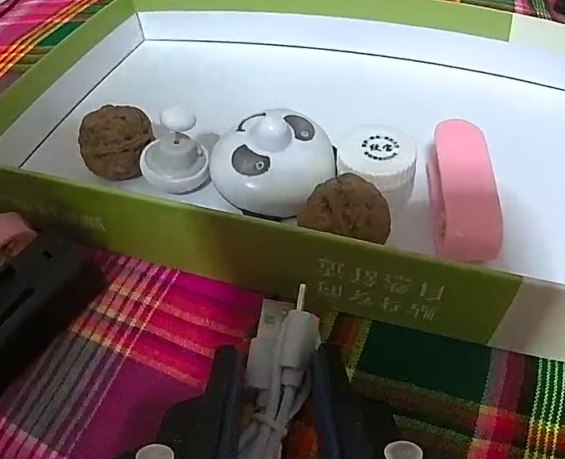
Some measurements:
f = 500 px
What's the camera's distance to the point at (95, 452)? The camera is 0.12 meters from the point at (95, 452).
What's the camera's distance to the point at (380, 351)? The camera is 0.14 meters from the point at (380, 351).
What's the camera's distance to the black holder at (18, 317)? The camera is 0.13 meters from the black holder at (18, 317).
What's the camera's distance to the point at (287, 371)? The camera is 0.12 meters from the point at (287, 371).
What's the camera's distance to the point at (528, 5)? The camera is 0.28 meters from the point at (528, 5).
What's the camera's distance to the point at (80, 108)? The camera is 0.23 meters from the point at (80, 108).
